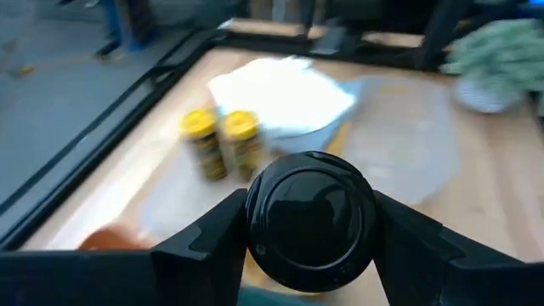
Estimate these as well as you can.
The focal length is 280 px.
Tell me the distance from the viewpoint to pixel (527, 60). Roughly 42.2 cm
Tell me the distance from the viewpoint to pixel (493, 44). Roughly 43.6 cm
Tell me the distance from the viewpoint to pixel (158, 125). Roughly 53.9 cm
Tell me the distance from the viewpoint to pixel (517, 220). Roughly 36.6 cm
